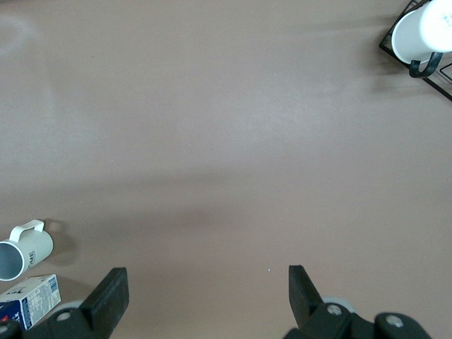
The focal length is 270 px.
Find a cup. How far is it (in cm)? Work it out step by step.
Location: (25, 251)
Endpoints: (10, 234), (33, 266)
Apparent size = √((33 − 10)² + (266 − 234)²) = 39 px
True size ≈ 8.1 cm
Depth = focal length × true size ÷ apparent size = 270 × 8.1 ÷ 39 = 56.1 cm
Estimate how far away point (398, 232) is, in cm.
61.0
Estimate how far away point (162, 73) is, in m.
0.588
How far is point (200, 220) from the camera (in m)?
0.622
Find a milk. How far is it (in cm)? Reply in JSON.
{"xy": [28, 300], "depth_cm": 55.7}
